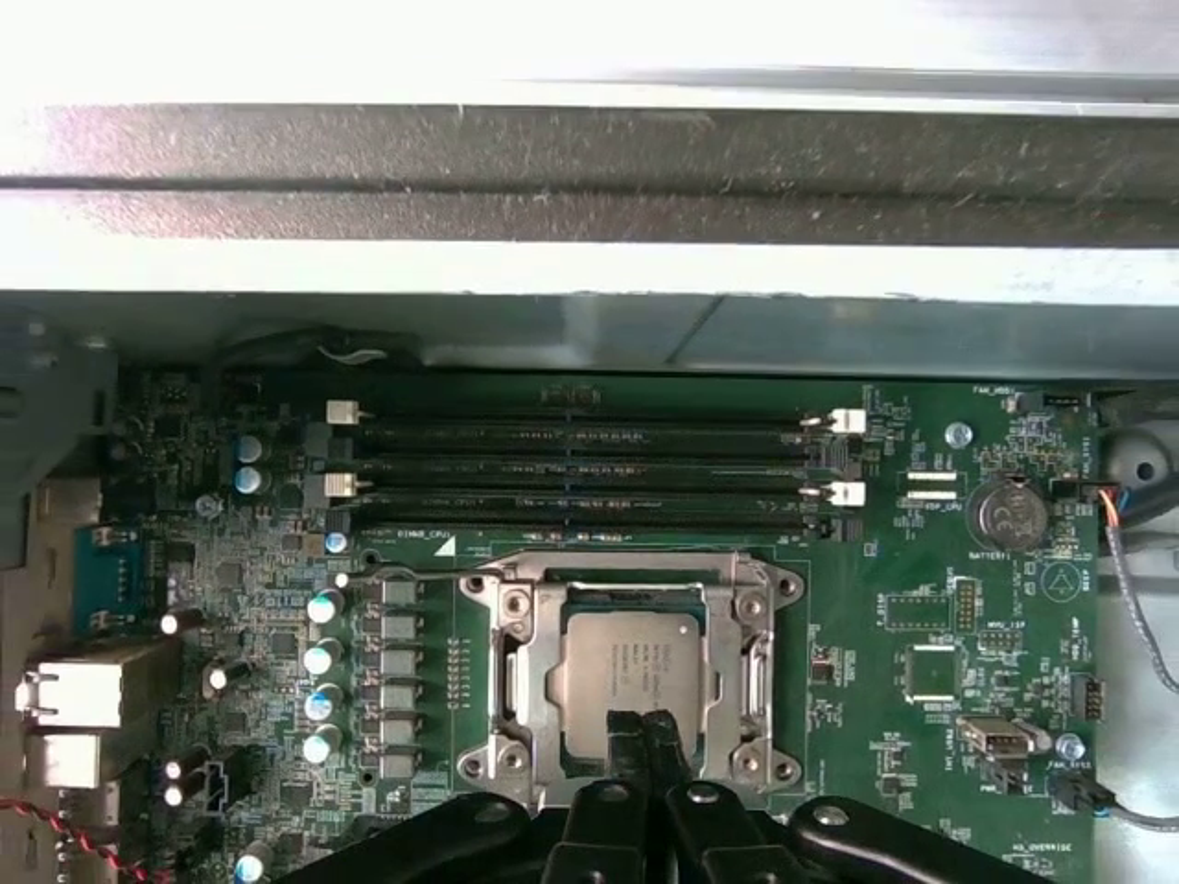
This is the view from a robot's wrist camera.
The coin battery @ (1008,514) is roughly 2.3 centimeters across.
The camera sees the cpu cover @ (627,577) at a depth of 21.8 centimeters.
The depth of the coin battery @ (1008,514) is 21.6 centimeters.
